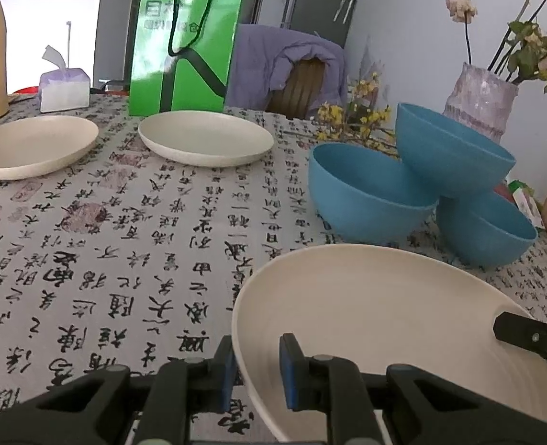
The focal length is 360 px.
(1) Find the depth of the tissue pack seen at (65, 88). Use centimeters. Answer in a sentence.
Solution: Along the camera's viewing axis, the tissue pack seen at (65, 88) is 59.3 cm out.
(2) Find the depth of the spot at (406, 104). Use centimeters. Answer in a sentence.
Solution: Along the camera's viewing axis, the spot at (406, 104) is 41.4 cm out.
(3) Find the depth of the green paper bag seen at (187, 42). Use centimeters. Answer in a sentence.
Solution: Along the camera's viewing axis, the green paper bag seen at (187, 42) is 57.7 cm out.
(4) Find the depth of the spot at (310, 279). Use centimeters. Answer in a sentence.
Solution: Along the camera's viewing axis, the spot at (310, 279) is 22.4 cm out.
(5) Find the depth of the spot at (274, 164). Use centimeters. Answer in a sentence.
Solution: Along the camera's viewing axis, the spot at (274, 164) is 54.7 cm out.
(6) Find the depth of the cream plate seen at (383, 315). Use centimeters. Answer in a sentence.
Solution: Along the camera's viewing axis, the cream plate seen at (383, 315) is 22.9 cm out.
